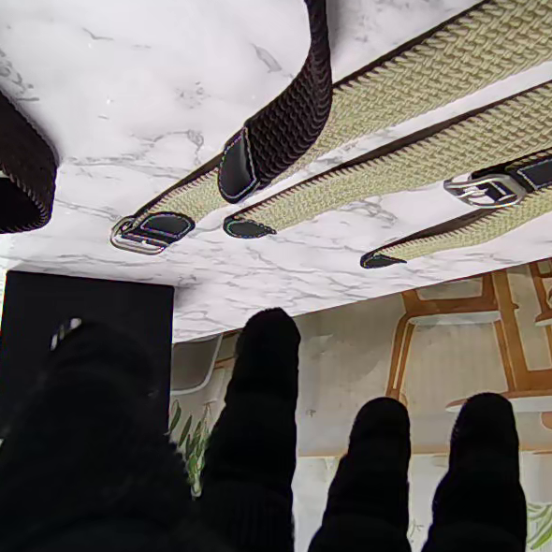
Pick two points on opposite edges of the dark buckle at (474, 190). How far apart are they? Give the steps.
True size ≈ 4.8 cm
Edge pixels: (446, 190), (526, 190)
Apparent size = 526 - 446 = 80 px
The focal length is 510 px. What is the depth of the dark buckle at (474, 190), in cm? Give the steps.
Depth = focal length × true size / apparent size = 510 × 4.8 / 80 = 30.6 cm
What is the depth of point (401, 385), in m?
0.691
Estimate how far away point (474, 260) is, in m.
0.470
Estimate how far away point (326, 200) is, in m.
0.326
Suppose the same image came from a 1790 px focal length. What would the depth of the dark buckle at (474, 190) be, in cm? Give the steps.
Depth = focal length × true size / apparent size = 1790 × 4.8 / 80 = 107.4 cm
